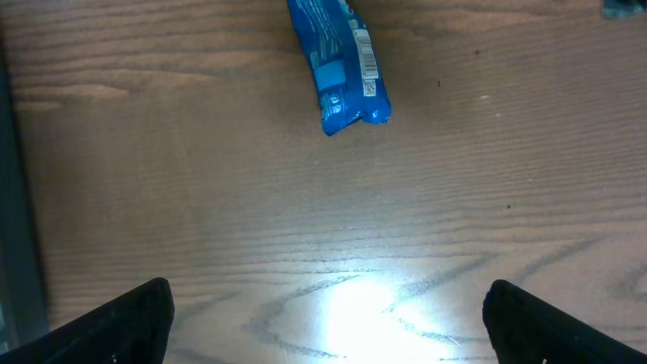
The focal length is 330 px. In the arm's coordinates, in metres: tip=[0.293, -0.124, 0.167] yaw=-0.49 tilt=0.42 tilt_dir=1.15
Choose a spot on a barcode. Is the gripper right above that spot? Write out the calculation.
Barcode: at (362, 39)
Where the gripper would land: (331, 216)
Error right in the image ≈ 0.022 m
Error up in the image ≈ 0.131 m
Image right, in the arm's axes = (cos(yaw), sin(yaw)) = (cos(-0.49), sin(-0.49)) = (0.882, -0.471)
Image up, in the arm's axes = (-sin(yaw), cos(yaw)) = (0.471, 0.882)
Move = error right · image right + error up · image up = 0.022 · (0.882, -0.471) + 0.131 · (0.471, 0.882) = (0.081, 0.105) m
Target = tip + move = (0.293, -0.124) + (0.081, 0.105) = (0.374, -0.019) m
Length of the move = √(0.081² + 0.105²) = 0.133 m
Lined up (within 0.02 m)? 0.133 ≥ 0.02, so no
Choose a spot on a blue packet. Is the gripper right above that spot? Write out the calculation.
Blue packet: at (331, 30)
Where the gripper would land: (331, 216)
Error right in the image ≈ 0.000 m
Error up in the image ≈ 0.137 m
Image right, in the arm's axes = (cos(yaw), sin(yaw)) = (cos(-0.49), sin(-0.49)) = (0.882, -0.471)
Image up, in the arm's axes = (-sin(yaw), cos(yaw)) = (0.471, 0.882)
Move = error right · image right + error up · image up = 0.000 · (0.882, -0.471) + 0.137 · (0.471, 0.882) = (0.065, 0.121) m
Target = tip + move = (0.293, -0.124) + (0.065, 0.121) = (0.358, -0.003) m
Length of the move = √(0.065² + 0.121²) = 0.137 m
Lined up (within 0.02 m)? 0.137 ≥ 0.02, so no
